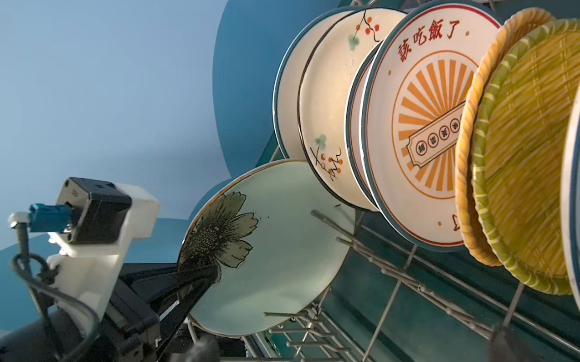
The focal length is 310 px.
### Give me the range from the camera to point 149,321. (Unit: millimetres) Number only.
241

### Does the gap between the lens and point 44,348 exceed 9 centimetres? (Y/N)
Y

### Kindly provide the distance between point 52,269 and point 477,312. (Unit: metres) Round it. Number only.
0.35

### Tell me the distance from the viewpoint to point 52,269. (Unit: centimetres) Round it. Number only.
23

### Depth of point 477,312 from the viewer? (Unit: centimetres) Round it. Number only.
28

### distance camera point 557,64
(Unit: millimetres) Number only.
181

